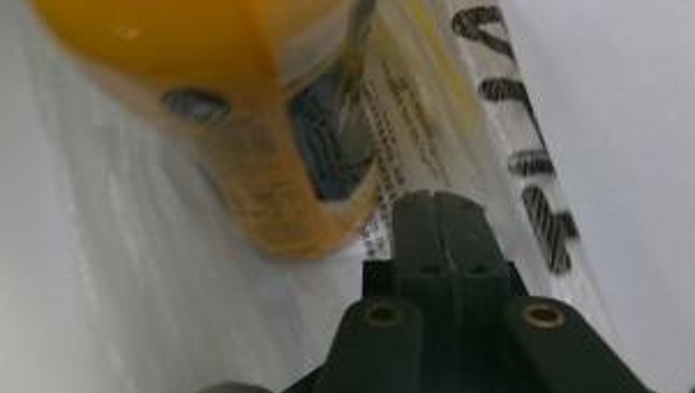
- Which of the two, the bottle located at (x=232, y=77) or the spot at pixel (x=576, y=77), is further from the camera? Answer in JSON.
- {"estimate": "spot at pixel (x=576, y=77)"}
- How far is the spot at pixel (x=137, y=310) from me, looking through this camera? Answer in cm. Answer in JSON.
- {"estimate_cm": 18.5}
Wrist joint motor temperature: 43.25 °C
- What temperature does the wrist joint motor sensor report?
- The wrist joint motor temperature is 43.25 °C.
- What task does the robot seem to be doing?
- Reaching toward items on a surface
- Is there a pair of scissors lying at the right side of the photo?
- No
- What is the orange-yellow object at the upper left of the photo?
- A bottle
